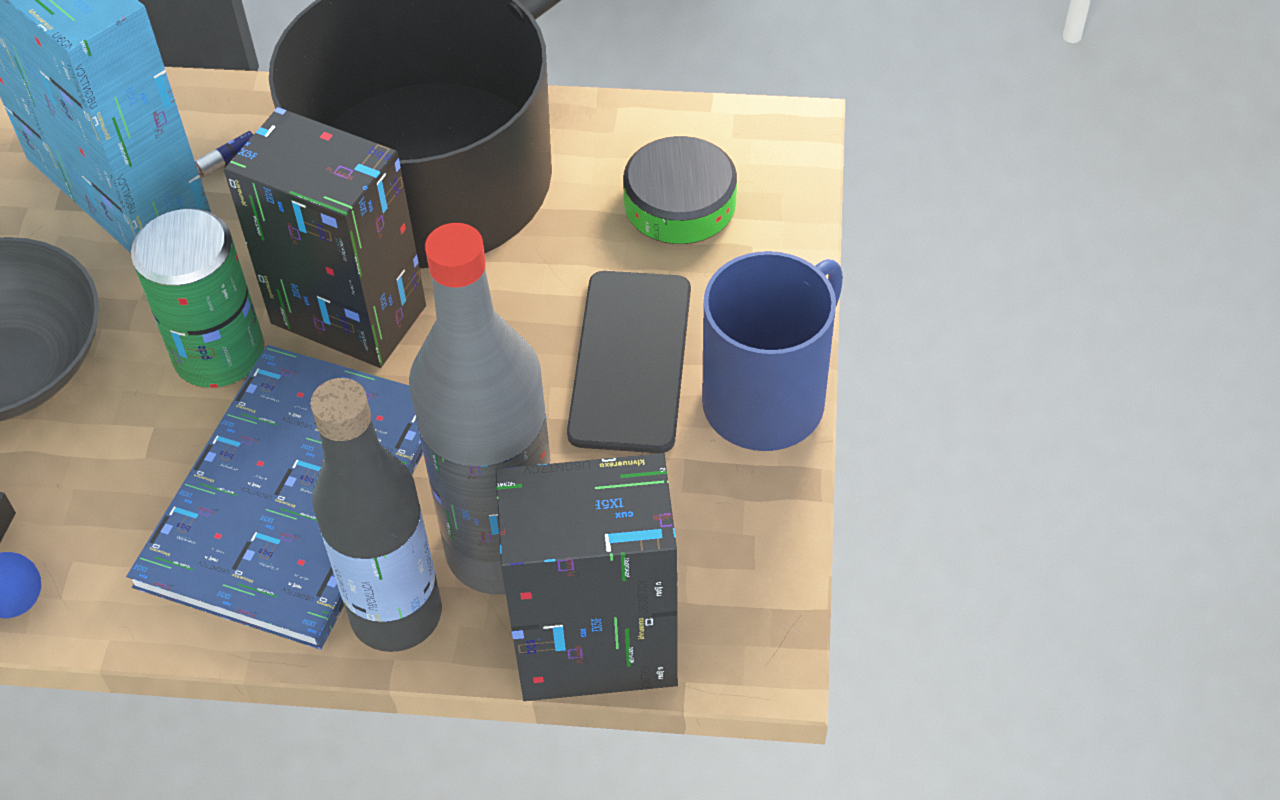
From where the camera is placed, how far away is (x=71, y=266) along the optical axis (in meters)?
1.249

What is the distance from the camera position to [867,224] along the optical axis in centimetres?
247.7

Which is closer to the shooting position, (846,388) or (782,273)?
(782,273)

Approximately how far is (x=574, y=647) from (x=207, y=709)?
44.84 inches

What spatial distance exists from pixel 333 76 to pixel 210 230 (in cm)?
24.5

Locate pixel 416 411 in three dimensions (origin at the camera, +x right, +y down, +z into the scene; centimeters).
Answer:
(-12.8, 0.7, 100.7)

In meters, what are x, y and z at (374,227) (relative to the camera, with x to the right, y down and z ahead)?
(-0.175, -0.114, 1.157)

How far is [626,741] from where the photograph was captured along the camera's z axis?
2022 mm

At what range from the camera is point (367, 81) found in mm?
1387

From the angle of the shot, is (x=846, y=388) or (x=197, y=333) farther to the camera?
(x=846, y=388)

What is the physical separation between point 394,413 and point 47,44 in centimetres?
33.1

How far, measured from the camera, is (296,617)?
1113 mm

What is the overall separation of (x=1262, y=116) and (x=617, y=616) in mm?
1904

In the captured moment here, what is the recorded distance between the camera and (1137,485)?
2.213 m

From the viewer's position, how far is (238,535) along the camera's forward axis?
114.9cm

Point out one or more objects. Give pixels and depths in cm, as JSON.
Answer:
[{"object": "bottle", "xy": [372, 525], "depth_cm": 99.8}, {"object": "can", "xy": [680, 189], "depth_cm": 129.4}]

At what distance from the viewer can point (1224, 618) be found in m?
2.100

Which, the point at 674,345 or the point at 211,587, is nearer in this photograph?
the point at 211,587
